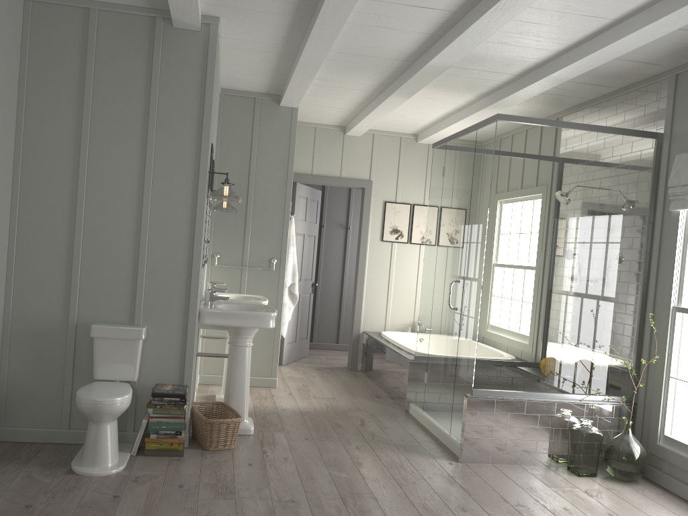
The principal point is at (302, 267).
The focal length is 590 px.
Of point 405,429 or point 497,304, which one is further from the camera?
point 405,429

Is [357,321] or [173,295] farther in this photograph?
[357,321]

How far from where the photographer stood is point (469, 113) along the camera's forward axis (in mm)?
5429

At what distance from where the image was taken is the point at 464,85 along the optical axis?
4.82m

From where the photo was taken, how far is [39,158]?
3.68 m

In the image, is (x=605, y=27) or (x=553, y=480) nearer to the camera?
(x=605, y=27)

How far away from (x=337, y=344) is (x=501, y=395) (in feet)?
13.8

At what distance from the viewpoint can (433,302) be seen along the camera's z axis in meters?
4.88

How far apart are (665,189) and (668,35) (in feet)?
3.40

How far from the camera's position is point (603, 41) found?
3.53m

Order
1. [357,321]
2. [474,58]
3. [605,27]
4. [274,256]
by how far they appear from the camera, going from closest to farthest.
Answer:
[605,27], [474,58], [274,256], [357,321]

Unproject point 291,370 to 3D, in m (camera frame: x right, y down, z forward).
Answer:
(-0.13, 1.15, 6.59)

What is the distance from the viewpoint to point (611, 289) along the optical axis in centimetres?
414

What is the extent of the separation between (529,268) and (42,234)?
320cm

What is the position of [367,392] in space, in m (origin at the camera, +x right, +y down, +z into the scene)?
(0.64, 1.23, 5.83)

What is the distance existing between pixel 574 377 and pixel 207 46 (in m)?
3.33

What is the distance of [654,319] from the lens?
4059 mm

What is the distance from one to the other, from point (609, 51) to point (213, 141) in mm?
2697

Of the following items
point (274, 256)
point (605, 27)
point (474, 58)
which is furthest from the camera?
point (274, 256)

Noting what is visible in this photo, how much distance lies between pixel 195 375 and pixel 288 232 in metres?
1.78

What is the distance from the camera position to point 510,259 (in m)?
4.03

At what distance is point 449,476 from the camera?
12.3ft

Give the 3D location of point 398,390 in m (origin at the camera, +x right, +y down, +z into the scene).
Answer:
(0.88, 1.14, 5.47)
